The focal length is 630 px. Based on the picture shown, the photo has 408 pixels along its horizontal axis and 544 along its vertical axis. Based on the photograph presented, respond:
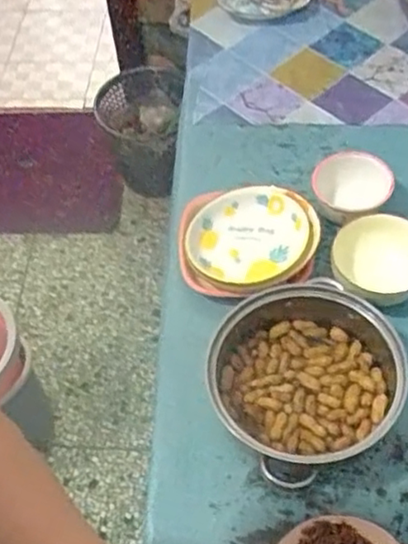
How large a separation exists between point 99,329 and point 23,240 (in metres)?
0.374

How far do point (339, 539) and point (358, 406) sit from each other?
0.168 metres

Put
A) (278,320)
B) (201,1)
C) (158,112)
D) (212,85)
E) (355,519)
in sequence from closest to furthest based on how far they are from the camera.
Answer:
(355,519), (278,320), (212,85), (201,1), (158,112)

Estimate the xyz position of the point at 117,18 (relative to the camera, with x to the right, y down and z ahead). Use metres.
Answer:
(-0.222, -0.643, 1.736)

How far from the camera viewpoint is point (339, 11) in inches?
49.67

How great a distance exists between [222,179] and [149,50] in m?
0.801

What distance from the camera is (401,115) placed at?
1094 mm

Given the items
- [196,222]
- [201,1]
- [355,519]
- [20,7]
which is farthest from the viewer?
[20,7]

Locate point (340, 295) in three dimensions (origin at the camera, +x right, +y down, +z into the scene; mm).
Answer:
(170, 31, 788)

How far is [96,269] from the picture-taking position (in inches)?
66.78

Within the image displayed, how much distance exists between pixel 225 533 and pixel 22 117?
5.380 ft

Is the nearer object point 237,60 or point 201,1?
point 237,60

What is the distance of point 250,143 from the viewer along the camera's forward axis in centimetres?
110.3

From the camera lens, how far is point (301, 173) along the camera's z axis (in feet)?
3.382

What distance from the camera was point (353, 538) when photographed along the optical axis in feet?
2.215

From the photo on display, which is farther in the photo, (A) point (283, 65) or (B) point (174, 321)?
(A) point (283, 65)

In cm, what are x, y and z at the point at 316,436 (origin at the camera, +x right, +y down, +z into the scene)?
(13.7, 20.0, 74.7)

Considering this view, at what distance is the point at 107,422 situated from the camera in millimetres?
1430

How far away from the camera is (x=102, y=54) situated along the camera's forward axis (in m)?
2.249

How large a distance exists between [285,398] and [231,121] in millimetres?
569

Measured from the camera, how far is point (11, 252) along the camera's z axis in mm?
1712

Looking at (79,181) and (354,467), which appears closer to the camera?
(354,467)

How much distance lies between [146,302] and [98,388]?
271 mm
